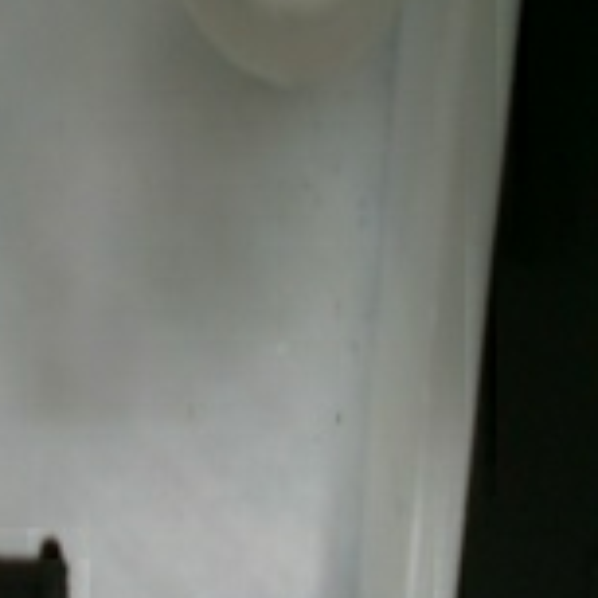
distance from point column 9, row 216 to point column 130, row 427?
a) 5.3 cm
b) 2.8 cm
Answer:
b
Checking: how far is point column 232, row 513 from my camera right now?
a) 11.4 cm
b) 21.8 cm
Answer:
a
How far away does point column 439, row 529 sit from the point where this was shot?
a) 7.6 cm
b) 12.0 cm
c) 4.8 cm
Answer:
b
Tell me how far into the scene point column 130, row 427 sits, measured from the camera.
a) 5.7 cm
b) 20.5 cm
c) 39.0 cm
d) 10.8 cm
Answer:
d
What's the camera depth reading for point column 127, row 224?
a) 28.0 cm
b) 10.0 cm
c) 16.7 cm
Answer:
b
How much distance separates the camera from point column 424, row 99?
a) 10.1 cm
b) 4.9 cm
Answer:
a
